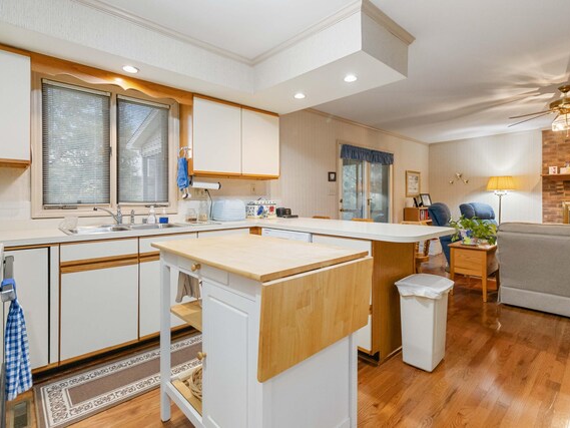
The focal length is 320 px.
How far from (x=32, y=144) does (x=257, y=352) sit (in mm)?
2569

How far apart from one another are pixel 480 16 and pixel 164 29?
250cm

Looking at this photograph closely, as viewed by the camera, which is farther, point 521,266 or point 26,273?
point 521,266

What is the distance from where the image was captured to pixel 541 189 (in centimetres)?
620

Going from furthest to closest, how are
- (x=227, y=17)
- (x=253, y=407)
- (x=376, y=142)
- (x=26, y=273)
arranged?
(x=376, y=142), (x=227, y=17), (x=26, y=273), (x=253, y=407)

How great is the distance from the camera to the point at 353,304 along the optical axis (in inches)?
53.6

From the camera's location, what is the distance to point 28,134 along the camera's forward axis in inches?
88.9

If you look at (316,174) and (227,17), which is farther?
(316,174)

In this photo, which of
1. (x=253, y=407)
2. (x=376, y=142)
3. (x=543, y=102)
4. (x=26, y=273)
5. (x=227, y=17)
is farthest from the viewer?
(x=376, y=142)

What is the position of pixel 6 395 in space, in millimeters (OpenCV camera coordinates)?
(-1214, 791, 1394)

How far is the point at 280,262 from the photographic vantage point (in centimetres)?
124

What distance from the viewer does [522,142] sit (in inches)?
251

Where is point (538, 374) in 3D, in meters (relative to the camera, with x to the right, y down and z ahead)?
(1.71, 1.08, 2.13)

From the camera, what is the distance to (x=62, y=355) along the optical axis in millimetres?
2173

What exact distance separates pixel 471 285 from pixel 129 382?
4083mm

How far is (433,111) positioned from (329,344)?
4818 millimetres

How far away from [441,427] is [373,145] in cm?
499

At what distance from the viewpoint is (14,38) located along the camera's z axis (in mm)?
2124

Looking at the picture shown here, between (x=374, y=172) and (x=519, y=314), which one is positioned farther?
(x=374, y=172)

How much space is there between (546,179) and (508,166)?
69 cm

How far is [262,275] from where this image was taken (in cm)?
105

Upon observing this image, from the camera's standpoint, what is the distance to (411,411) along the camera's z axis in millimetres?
1789

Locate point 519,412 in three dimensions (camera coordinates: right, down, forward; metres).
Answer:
(1.31, 1.11, 1.76)
